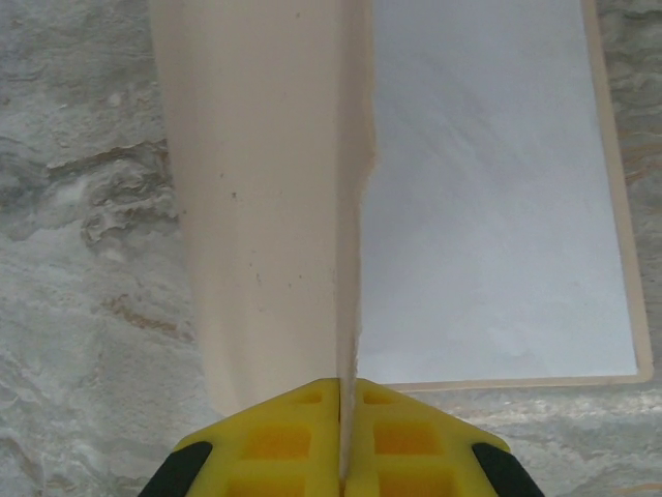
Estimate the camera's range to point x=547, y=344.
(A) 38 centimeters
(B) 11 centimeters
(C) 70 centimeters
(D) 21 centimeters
D
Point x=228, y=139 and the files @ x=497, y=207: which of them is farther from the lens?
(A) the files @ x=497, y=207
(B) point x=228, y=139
B
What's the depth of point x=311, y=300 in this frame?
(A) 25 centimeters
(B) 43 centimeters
A
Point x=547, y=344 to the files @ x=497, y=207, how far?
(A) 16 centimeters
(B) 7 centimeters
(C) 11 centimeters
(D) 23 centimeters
B
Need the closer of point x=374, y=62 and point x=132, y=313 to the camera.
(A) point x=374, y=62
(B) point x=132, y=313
A
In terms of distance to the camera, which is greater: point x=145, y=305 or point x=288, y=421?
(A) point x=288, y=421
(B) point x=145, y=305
B
